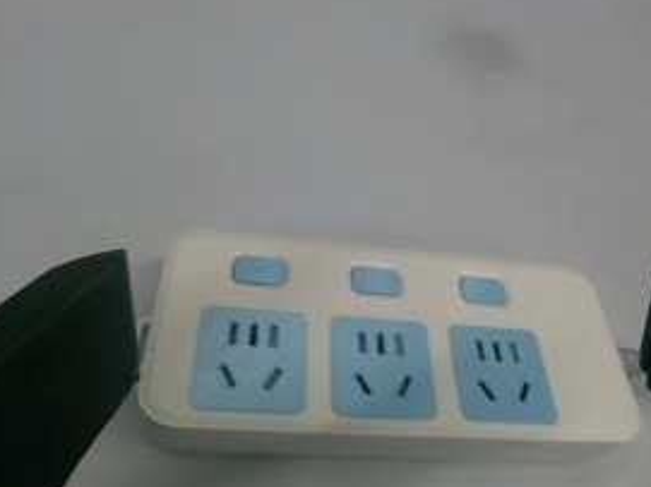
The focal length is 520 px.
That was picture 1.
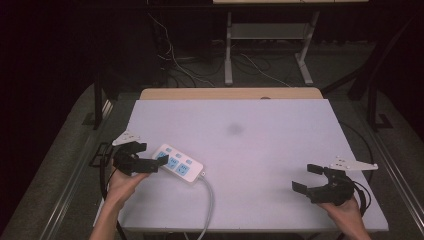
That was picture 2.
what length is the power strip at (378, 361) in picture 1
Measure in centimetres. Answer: 16.5
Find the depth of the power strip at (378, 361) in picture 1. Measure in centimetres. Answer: 17.4
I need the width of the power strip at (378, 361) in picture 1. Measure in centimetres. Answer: 7.4
